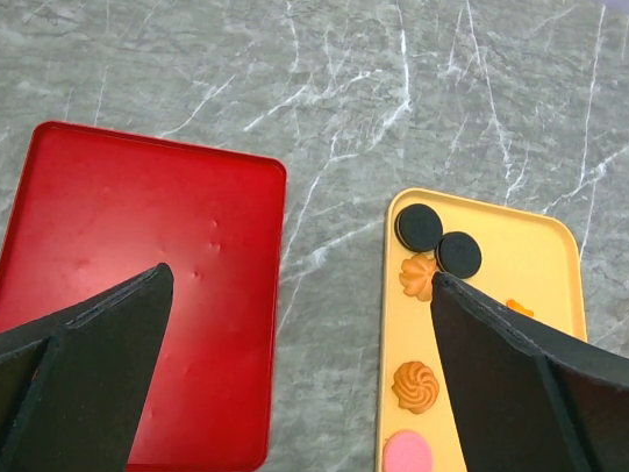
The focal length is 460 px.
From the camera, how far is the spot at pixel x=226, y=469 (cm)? 33.1
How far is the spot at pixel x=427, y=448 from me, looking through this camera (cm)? 37.4
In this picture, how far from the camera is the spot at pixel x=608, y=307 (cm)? 48.3
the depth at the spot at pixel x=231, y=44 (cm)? 42.6
